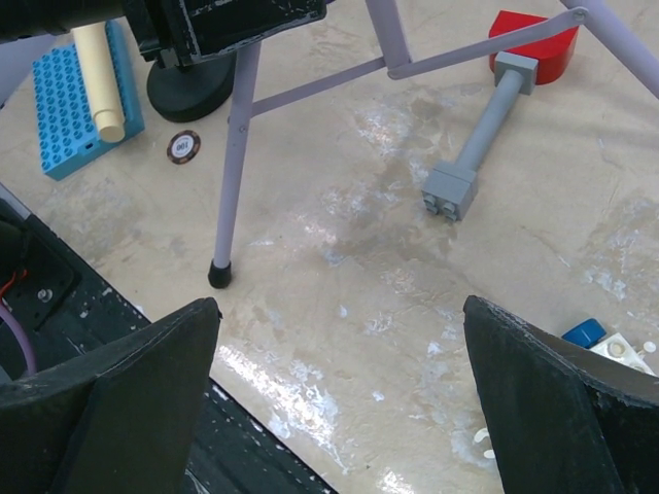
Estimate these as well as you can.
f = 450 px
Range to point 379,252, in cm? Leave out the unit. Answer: 36.3
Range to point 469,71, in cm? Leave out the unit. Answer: 39.3
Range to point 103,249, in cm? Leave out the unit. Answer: 46.8
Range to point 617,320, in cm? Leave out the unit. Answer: 28.9
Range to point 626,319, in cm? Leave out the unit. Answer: 28.8
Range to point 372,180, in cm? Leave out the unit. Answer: 38.9
